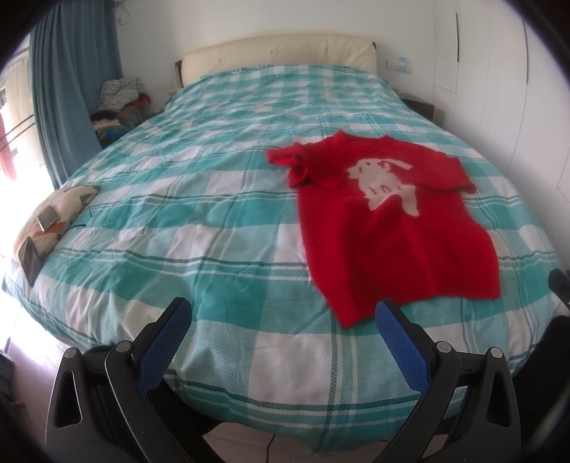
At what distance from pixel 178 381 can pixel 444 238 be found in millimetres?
404

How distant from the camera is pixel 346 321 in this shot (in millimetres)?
214

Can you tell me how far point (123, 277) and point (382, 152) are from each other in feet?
1.909

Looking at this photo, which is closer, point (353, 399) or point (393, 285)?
point (353, 399)

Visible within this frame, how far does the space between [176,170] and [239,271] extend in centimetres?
39.5

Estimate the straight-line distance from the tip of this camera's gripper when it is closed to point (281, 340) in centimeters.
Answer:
10.1

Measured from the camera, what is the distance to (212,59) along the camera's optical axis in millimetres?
1319

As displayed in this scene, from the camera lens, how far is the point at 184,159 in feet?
1.832

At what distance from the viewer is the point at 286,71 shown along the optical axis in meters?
1.227

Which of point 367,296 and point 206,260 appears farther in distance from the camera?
point 206,260

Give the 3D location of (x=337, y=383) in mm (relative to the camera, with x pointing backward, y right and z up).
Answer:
(-169, 51, -137)

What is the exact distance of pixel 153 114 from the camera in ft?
5.792

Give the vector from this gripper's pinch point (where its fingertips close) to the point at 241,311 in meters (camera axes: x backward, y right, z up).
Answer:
(-0.100, -0.045, -0.047)

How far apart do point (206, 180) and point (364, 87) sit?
1.338m

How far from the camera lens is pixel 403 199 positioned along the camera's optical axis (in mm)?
350

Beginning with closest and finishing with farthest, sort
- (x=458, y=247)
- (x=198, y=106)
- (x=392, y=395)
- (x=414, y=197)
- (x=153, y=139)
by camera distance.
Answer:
(x=392, y=395), (x=458, y=247), (x=414, y=197), (x=153, y=139), (x=198, y=106)

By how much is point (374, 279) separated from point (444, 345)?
18.6 cm

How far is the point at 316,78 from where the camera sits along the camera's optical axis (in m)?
1.218

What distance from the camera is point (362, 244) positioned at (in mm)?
280

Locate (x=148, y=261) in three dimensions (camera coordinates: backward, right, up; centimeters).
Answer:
(-30.7, -21.6, -4.0)

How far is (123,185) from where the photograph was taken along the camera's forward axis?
52.7cm

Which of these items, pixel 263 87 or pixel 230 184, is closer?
pixel 230 184

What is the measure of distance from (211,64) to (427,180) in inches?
72.84

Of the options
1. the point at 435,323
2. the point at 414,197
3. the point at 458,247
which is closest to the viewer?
the point at 435,323

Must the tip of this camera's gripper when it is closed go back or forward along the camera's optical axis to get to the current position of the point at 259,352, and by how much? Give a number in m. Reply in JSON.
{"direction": "forward", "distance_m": 0.064}

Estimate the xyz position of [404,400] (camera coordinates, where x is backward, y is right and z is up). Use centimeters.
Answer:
(-14.6, 11.9, -15.9)

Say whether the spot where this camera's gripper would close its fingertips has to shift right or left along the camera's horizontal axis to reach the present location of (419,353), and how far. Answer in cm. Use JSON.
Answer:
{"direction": "right", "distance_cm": 5.1}
